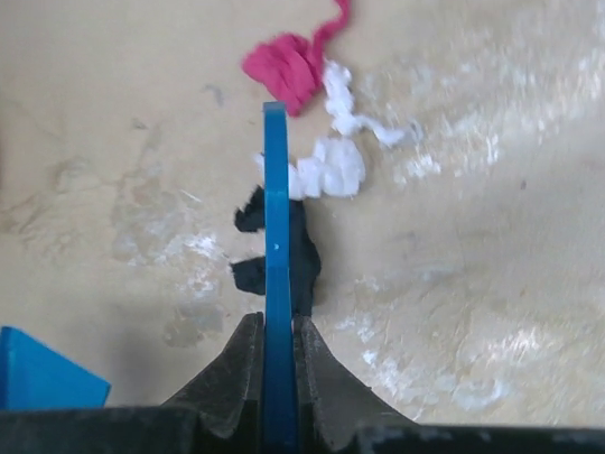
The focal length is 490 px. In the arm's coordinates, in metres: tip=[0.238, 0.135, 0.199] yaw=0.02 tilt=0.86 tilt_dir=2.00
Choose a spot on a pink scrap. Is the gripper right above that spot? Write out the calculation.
Pink scrap: pixel (284, 64)
Where the gripper would land: (400, 297)
Gap right in the image ≈ -0.068 m
Gap up in the image ≈ 0.148 m
Image right, in the arm's axes = (cos(yaw), sin(yaw)) = (cos(0.02), sin(0.02)) = (1.000, 0.020)
Image up, in the arm's axes = (-sin(yaw), cos(yaw)) = (-0.020, 1.000)
Move = gap right × image right + gap up × image up = -0.068 × (1.000, 0.020) + 0.148 × (-0.020, 1.000) = (-0.071, 0.147) m
Goal = tip + move = (0.238, 0.135) + (-0.071, 0.147) = (0.167, 0.282) m
Distance to move = √((-0.071)² + 0.147²) = 0.163 m
Lined up (within 0.02 m)? 0.163 ≥ 0.02, so no
